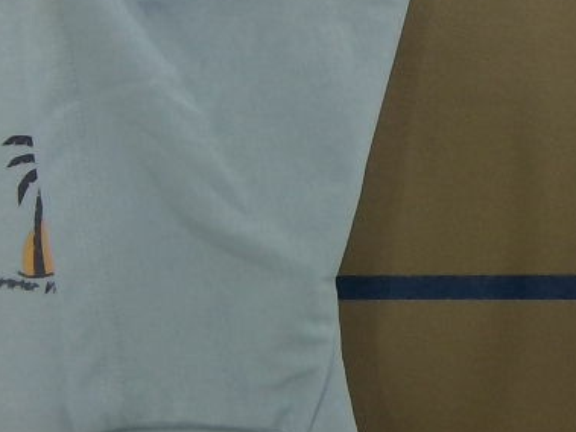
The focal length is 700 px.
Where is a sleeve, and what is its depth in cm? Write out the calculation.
Pixel: (205, 107)
Edge pixels: (35, 143), (366, 159)
Apparent span = √((366 − 35)² + (159 − 143)²) = 331 px
Real span ≈ 13.5 cm
Distance from the camera = focal length × real span ÷ apparent span = 700 × 13.5 ÷ 331 = 28.5 cm
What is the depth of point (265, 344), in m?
0.28
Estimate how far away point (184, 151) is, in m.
0.28
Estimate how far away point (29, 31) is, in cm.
29.3
